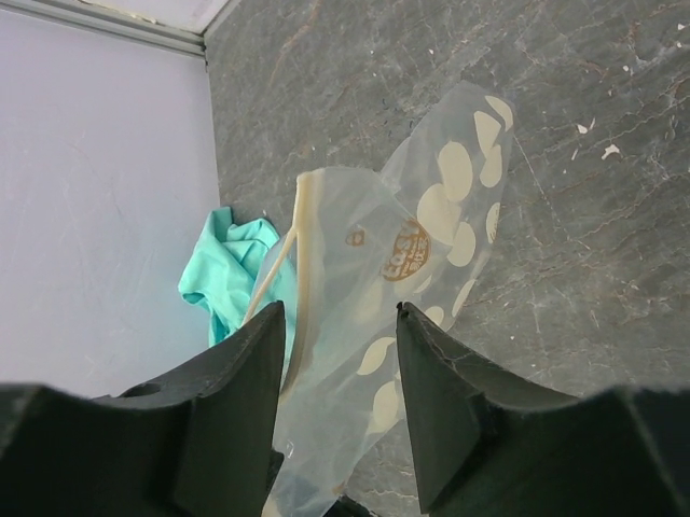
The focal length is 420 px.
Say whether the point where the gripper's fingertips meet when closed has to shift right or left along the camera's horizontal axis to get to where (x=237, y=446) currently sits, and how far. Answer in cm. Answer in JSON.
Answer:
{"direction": "left", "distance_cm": 2.0}

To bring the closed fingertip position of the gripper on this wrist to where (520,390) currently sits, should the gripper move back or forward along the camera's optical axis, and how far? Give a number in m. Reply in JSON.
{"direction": "back", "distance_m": 0.076}

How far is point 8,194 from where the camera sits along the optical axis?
60.3 cm

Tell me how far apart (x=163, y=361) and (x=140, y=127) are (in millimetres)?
410

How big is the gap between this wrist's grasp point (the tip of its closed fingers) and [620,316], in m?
0.229

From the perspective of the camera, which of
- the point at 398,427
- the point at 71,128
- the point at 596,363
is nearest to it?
the point at 596,363

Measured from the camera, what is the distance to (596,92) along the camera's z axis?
0.282 m

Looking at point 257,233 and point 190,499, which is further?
point 257,233

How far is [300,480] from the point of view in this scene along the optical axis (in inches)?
9.51

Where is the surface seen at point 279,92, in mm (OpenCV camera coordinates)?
(-88, -227, 567)

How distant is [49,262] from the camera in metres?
0.631

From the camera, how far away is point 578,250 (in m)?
0.297

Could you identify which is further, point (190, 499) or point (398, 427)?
point (398, 427)

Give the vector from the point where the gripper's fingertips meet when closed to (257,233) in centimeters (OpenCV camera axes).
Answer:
(-12.7, -5.6, 46.8)

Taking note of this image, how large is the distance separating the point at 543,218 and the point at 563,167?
1.51 inches

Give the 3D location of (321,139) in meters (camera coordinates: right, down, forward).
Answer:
(-0.028, -0.145, 0.506)

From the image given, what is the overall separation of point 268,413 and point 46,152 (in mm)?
707

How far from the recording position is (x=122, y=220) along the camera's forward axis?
0.701m

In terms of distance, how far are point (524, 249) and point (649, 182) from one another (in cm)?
9.2

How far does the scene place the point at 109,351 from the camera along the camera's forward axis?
0.679 meters

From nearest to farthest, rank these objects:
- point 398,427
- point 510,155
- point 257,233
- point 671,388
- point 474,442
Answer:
1. point 474,442
2. point 671,388
3. point 510,155
4. point 398,427
5. point 257,233

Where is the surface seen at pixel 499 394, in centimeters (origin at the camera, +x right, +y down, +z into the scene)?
(2.6, 2.3, 7.0)

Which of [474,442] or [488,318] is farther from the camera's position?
[488,318]

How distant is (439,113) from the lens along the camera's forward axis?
0.373m

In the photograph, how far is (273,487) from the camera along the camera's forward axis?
22.9cm

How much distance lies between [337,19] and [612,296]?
39.8 centimetres

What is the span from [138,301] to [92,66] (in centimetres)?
39.3
